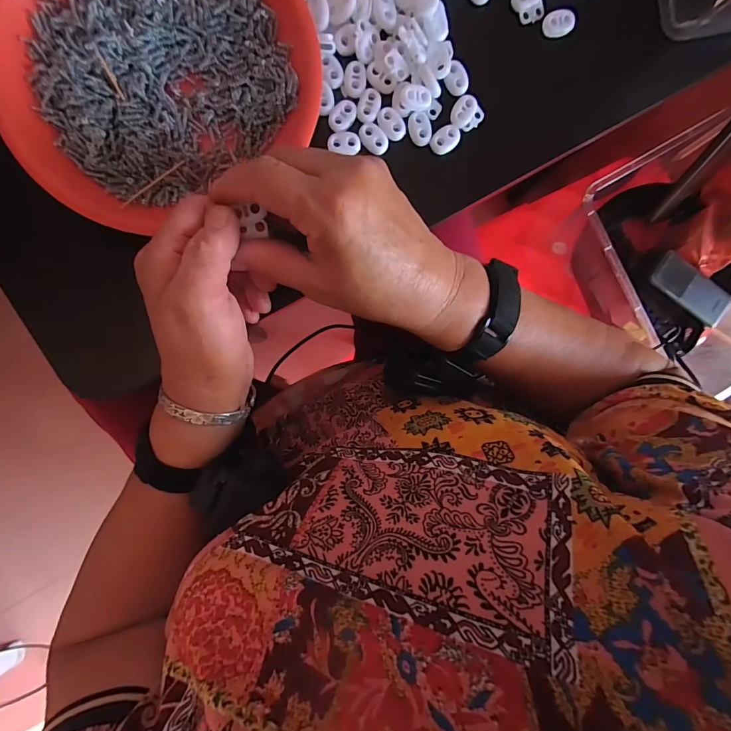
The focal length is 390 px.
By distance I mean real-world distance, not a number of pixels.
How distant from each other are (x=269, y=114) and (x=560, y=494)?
0.930ft

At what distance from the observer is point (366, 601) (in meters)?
0.171

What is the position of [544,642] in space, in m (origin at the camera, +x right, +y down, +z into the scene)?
(0.064, 0.099, 0.137)

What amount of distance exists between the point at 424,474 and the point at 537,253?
50.0 centimetres

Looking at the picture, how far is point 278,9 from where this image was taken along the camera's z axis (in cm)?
25.5

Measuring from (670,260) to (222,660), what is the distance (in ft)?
2.178

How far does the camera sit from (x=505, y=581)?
15.8cm

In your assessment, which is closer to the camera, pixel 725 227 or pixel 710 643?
pixel 710 643

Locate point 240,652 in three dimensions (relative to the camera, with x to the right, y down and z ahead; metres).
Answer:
(-0.056, 0.129, 0.173)

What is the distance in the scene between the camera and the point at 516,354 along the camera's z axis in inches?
10.38

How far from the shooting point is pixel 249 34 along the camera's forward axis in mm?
262

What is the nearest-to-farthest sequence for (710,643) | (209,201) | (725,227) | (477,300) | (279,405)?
(710,643)
(209,201)
(477,300)
(279,405)
(725,227)

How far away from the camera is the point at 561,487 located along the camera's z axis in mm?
180

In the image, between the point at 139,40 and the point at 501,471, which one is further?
the point at 139,40

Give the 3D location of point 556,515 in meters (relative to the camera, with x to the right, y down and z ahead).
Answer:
(0.086, 0.068, 0.175)

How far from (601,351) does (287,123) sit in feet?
0.860

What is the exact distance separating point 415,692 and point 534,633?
49 millimetres

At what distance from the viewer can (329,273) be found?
0.209 m

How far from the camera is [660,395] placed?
24.6 centimetres

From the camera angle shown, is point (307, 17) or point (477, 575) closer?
point (477, 575)

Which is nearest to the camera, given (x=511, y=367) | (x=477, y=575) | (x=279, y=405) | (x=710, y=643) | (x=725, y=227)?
(x=710, y=643)

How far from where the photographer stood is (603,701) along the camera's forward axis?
0.396ft

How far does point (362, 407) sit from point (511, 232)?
43.5 cm
